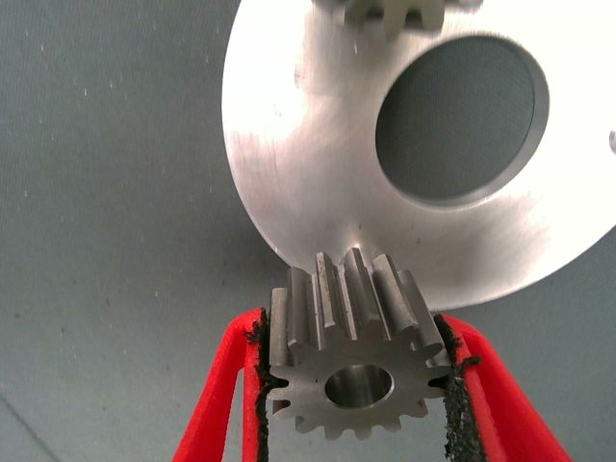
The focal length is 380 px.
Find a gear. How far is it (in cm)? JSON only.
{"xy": [358, 351], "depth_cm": 7.7}
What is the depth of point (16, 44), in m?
0.099
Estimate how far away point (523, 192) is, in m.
0.122
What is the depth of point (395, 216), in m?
0.123
